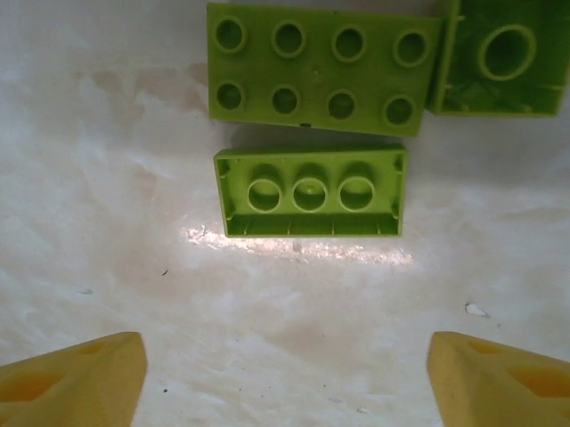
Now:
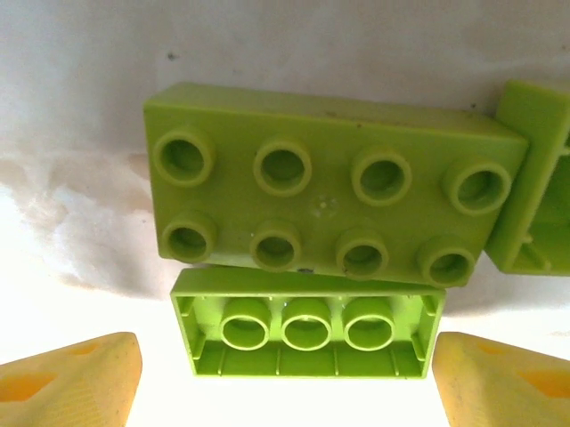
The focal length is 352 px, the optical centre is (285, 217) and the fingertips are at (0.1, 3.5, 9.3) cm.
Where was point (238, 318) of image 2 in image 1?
[259, 188]
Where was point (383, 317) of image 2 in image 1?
[364, 178]
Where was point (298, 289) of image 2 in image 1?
[302, 152]
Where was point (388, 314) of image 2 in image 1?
[369, 177]
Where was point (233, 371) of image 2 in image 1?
[256, 232]
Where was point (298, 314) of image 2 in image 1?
[303, 177]
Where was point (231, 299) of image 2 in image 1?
[255, 171]
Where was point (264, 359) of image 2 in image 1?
[279, 224]
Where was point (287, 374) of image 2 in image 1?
[295, 234]
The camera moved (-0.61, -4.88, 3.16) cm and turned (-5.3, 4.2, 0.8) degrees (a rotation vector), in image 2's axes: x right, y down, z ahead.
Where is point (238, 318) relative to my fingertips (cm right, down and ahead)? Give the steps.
Match in image 1: (259, 188)
Lens distortion: small
With the camera's turn undone = (259, 188) rotated by (5.3, -4.2, -0.8) degrees = (232, 155)
Disparity in y = 155 - 318 = -163 px
Pixels from centre = 155 - 217 = -62 px
Depth = (focal length * move down - pixels from centre * move ahead) / disparity = (352 * (-4.88) - (-62) * 3.16) / (-163) = (-1717.76 - (-195.92)) / (-163) = -1521.84 / (-163) = 9.3 cm
Right of the camera = (x - centre x) * depth / focal length = (238 - 285) * 9.3 / 352 = -1.2 cm
Down from the camera = (y - centre y) * depth / focal length = (318 - 217) * 9.3 / 352 = 2.7 cm
From the fingertips = (right, down, depth) - fingertips = (-1.2, 2.7, 9.3) - (0.1, 3.5, 9.3) = (-1.3, -0.8, 0.0) cm
Would closing now pinch that exact spot? yes
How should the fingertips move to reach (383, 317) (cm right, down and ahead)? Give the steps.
Match in image 1: (364, 178)
Lens distortion: small
With the camera's turn undone = (364, 178) rotated by (5.3, -4.2, -0.8) degrees = (337, 144)
Disparity in y = 144 - 317 = -173 px
Pixels from centre = 144 - 217 = -73 px
Depth = (focal length * move down - pixels from centre * move ahead) / disparity = (352 * (-4.88) - (-73) * 3.16) / (-173) = (-1717.76 - (-230.68)) / (-173) = -1487.08 / (-173) = 8.6 cm
Right of the camera = (x - centre x) * depth / focal length = (383 - 285) * 8.6 / 352 = 2.4 cm
Down from the camera = (y - centre y) * depth / focal length = (317 - 217) * 8.6 / 352 = 2.4 cm
From the fingertips = (right, down, depth) - fingertips = (2.4, 2.4, 8.6) - (0.1, 3.5, 9.3) = (2.3, -1.1, -0.7) cm
Would closing now pinch that exact spot? maybe
